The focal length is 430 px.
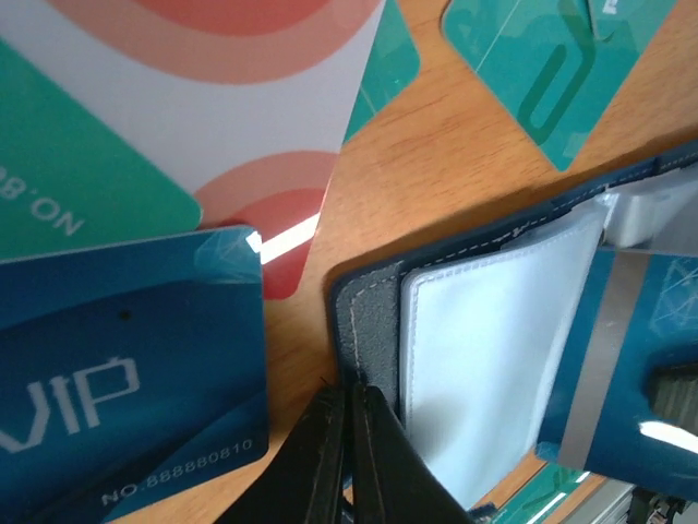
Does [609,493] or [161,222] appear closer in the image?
[161,222]

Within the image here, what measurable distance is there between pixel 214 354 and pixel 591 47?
99 mm

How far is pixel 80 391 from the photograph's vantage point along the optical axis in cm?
6.3

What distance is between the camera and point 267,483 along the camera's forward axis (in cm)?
5.6

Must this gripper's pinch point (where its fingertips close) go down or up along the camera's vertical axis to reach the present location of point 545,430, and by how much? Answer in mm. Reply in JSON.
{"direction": "down", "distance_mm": 26}

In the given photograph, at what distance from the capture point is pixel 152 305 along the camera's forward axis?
6.3 centimetres

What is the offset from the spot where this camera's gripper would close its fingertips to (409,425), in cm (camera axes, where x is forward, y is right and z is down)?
(1.3, 1.6, 0.8)

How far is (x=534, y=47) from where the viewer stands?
0.272 ft

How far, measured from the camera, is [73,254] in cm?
5.5

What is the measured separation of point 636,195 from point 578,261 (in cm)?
2.2

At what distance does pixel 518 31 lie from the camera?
79 millimetres

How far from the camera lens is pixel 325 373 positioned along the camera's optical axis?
92 mm

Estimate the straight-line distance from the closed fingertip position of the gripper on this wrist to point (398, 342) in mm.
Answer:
19

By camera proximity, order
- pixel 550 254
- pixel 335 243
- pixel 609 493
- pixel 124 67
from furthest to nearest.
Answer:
pixel 609 493 > pixel 550 254 > pixel 335 243 > pixel 124 67

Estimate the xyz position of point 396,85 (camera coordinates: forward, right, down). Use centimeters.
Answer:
(7.1, 0.9, -2.9)

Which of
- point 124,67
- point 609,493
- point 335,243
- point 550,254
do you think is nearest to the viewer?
point 124,67

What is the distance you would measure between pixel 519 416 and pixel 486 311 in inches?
2.21

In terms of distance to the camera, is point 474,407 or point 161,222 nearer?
point 161,222

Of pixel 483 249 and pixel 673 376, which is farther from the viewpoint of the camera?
pixel 673 376

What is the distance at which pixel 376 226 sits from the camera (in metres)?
0.082

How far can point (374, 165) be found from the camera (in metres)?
0.076

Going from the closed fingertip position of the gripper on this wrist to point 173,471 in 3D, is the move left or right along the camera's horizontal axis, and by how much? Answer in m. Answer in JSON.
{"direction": "left", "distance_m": 0.033}

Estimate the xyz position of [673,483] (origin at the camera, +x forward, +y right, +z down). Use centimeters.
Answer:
(13.2, 10.2, 7.0)

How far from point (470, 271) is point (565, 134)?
0.040m

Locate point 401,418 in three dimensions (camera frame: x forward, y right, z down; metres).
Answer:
(0.107, 0.014, 0.040)

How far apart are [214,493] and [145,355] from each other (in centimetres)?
4.2

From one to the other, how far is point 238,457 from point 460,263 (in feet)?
0.202
